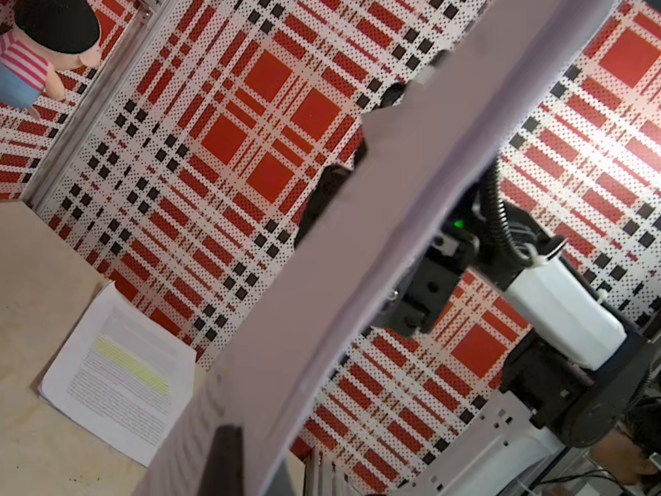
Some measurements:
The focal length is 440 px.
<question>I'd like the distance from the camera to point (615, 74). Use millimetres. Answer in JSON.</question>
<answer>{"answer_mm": 812}</answer>
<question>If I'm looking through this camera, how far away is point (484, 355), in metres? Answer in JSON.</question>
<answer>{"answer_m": 0.878}</answer>
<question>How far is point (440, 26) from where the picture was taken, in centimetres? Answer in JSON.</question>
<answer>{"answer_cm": 79.9}</answer>
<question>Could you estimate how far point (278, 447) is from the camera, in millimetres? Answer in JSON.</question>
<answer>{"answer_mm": 80}</answer>
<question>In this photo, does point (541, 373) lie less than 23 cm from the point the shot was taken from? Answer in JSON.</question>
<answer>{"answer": false}</answer>
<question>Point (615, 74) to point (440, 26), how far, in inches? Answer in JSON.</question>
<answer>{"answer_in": 11.3}</answer>
